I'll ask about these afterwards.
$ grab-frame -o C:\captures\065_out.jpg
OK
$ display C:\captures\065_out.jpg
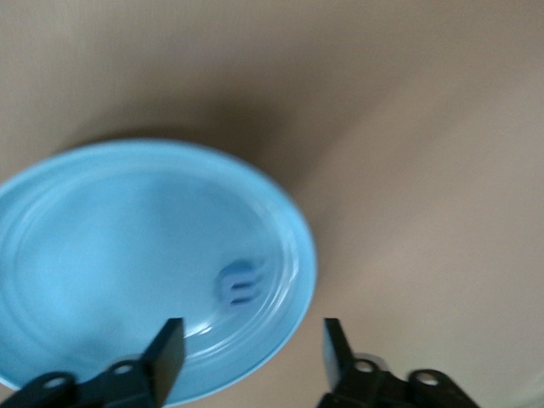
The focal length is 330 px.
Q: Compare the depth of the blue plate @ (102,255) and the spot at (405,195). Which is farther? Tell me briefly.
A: The spot at (405,195), I'd say.
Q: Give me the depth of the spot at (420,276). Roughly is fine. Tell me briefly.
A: Estimated at 29 centimeters.
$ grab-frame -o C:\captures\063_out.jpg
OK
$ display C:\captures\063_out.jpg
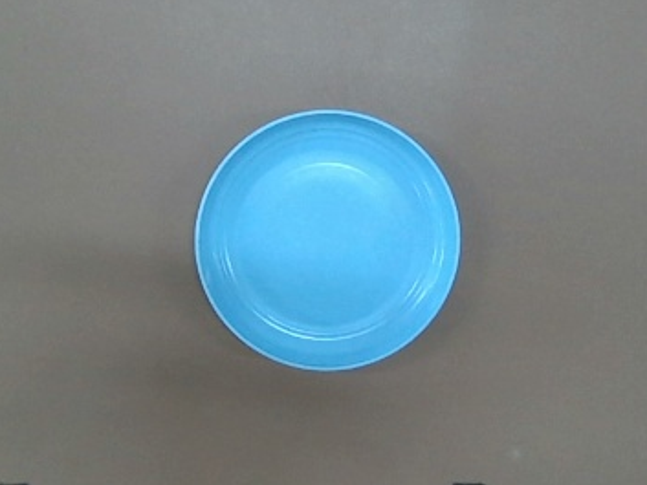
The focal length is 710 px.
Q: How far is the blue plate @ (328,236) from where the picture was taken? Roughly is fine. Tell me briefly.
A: 55 centimeters, roughly.
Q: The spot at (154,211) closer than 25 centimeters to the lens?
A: no
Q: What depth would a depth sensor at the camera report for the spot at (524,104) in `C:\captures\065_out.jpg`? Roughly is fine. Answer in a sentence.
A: It's 23 centimeters away.
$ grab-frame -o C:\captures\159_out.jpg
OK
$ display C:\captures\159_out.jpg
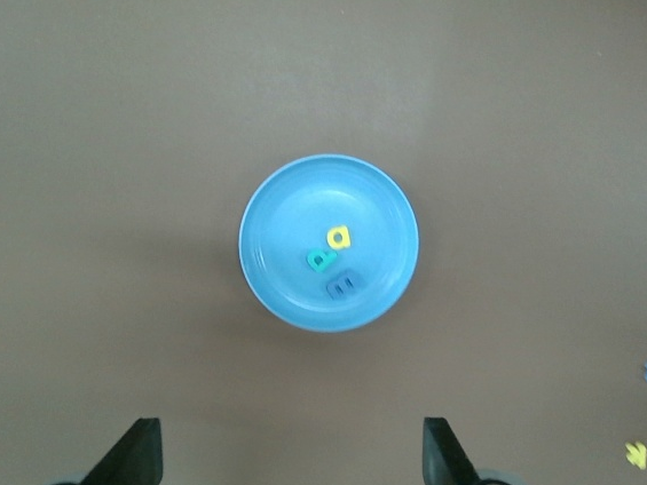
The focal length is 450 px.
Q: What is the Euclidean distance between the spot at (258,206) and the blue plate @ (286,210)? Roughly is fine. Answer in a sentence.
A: I get 3 centimeters.
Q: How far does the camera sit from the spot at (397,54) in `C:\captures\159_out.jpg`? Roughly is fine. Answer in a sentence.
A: That's 48 centimeters.
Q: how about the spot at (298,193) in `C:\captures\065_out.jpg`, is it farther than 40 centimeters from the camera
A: no
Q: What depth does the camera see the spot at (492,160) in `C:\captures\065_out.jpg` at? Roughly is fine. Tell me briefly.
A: Close to 25 centimeters.
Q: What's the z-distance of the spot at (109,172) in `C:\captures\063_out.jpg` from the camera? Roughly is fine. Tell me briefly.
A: 53 centimeters.
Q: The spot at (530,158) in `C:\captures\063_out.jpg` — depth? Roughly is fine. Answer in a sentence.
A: That's 55 centimeters.
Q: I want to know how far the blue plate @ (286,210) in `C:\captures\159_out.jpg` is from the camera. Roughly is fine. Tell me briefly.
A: Roughly 49 centimeters.
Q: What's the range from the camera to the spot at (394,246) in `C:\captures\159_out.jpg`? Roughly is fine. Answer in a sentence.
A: I'd estimate 50 centimeters.
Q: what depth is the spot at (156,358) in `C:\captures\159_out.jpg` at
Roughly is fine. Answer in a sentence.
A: It's about 52 centimeters away.
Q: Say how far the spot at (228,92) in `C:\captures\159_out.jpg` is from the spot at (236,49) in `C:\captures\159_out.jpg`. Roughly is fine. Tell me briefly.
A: Straight line: 4 centimeters.
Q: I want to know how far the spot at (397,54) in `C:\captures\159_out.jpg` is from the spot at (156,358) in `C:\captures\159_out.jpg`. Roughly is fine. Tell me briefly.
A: About 44 centimeters apart.
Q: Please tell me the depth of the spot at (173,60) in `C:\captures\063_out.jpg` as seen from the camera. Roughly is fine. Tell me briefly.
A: 52 centimeters.
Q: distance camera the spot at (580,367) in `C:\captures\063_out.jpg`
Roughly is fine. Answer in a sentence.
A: It's 58 centimeters away.
